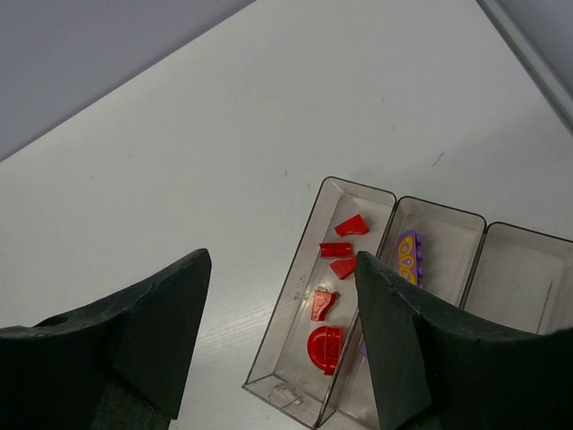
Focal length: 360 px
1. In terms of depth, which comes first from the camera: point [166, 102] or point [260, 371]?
point [260, 371]
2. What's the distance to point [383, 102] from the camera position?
around 17.0 inches
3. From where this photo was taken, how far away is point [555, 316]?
around 12.5 inches
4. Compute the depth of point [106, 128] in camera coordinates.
around 23.9 inches
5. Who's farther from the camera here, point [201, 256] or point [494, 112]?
point [494, 112]
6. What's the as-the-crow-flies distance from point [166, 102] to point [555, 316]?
around 22.5 inches
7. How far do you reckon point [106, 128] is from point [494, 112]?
around 22.8 inches
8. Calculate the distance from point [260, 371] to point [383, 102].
around 13.4 inches
